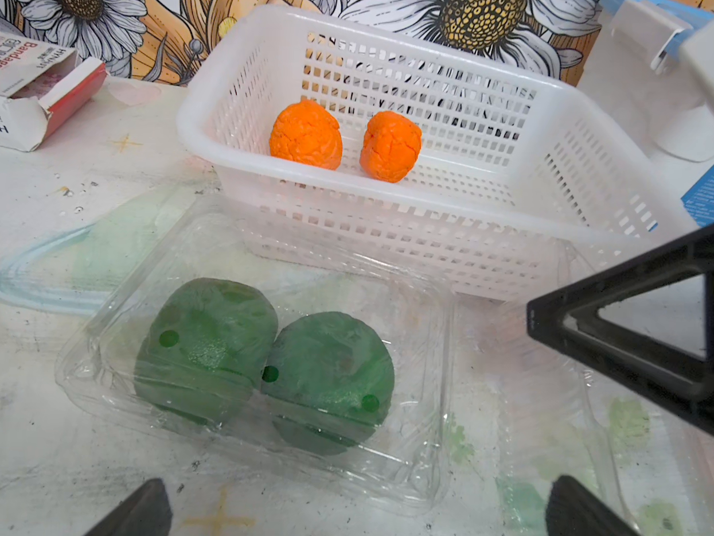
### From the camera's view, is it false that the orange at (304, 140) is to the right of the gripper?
Yes.

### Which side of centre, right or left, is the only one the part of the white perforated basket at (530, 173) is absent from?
Left.

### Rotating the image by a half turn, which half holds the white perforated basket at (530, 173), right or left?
Left.

